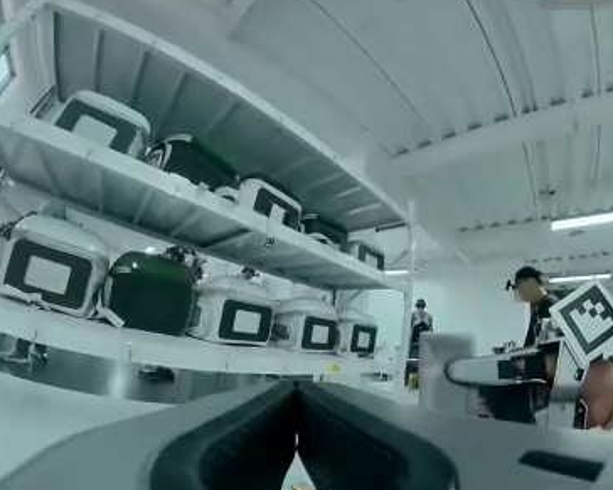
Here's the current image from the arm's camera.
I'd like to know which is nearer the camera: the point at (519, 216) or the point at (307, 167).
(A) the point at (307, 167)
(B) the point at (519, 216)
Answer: (A) the point at (307, 167)
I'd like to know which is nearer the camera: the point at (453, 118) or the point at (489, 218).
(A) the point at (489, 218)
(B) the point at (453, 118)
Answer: (B) the point at (453, 118)
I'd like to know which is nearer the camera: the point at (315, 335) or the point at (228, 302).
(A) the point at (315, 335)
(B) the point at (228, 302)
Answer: (B) the point at (228, 302)
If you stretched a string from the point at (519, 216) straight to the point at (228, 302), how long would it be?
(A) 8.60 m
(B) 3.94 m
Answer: (B) 3.94 m
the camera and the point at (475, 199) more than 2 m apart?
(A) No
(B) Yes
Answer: (B) Yes
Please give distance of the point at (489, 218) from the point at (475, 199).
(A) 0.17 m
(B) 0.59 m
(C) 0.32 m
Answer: (B) 0.59 m
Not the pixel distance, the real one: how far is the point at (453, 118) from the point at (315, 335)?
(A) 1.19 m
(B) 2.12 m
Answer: (B) 2.12 m
